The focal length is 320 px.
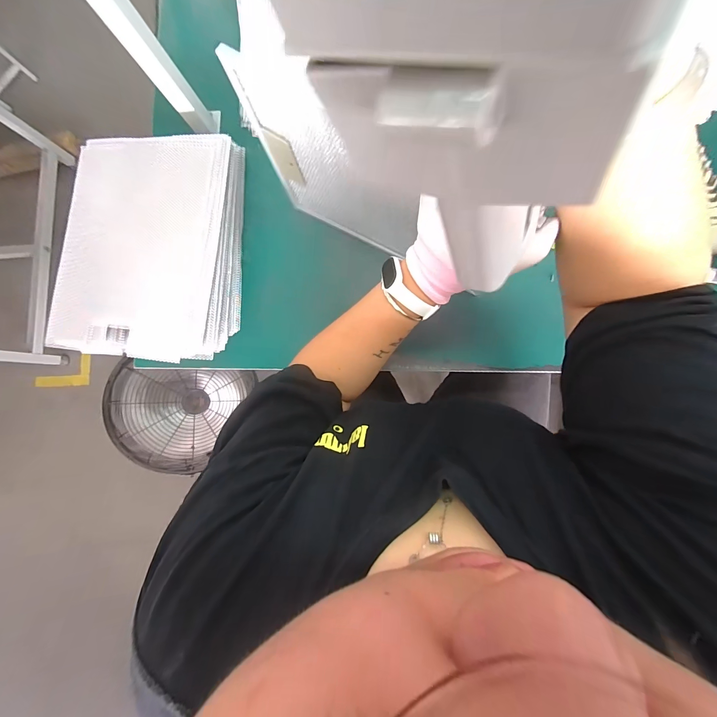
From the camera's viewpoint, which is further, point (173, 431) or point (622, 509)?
point (173, 431)

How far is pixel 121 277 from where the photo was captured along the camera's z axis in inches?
19.54

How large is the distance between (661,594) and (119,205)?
696mm

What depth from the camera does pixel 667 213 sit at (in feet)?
0.731

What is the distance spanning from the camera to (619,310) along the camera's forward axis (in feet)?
0.859

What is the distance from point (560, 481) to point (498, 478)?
41 mm

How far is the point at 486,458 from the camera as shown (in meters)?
0.274

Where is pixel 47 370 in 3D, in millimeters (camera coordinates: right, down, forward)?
(-1370, 55, 1430)

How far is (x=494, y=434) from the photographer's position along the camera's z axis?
0.976 ft

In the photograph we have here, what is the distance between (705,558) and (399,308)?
269mm

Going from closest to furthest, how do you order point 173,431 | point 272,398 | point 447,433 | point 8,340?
point 447,433 → point 272,398 → point 173,431 → point 8,340

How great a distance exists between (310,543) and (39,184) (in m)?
1.967

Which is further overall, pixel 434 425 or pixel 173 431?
pixel 173 431

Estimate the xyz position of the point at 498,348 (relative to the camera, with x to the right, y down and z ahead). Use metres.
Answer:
(0.219, -0.015, 0.507)

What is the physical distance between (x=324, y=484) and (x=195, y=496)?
10.4 cm

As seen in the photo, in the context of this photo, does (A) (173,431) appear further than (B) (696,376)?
Yes

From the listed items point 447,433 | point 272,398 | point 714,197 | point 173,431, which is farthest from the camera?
point 173,431

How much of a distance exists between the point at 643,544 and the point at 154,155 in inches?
27.26

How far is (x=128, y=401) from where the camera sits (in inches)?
36.89

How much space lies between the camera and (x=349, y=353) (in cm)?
37.2

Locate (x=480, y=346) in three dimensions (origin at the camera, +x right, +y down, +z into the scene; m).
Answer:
(0.195, -0.020, 0.517)

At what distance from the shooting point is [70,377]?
4.498 ft

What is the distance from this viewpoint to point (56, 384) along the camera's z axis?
1405mm
